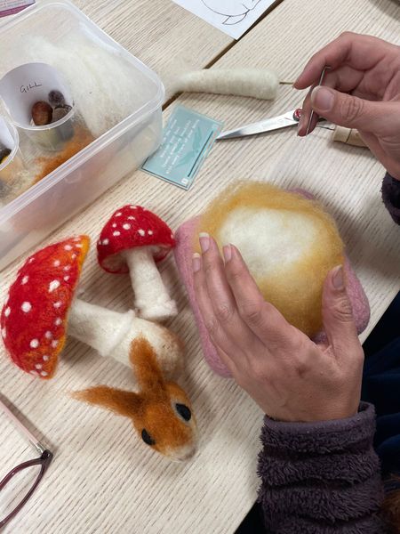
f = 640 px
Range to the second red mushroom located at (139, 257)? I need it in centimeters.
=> 55.0
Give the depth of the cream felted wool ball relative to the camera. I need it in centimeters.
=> 51.5
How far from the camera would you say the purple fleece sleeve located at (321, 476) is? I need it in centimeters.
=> 47.5
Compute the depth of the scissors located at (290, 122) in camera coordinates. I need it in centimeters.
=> 65.2
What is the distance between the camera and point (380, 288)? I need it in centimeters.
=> 58.9
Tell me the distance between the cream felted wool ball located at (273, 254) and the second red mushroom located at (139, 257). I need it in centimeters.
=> 11.7
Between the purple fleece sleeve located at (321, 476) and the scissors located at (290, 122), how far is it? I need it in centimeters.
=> 35.2
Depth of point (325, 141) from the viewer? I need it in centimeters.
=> 65.3
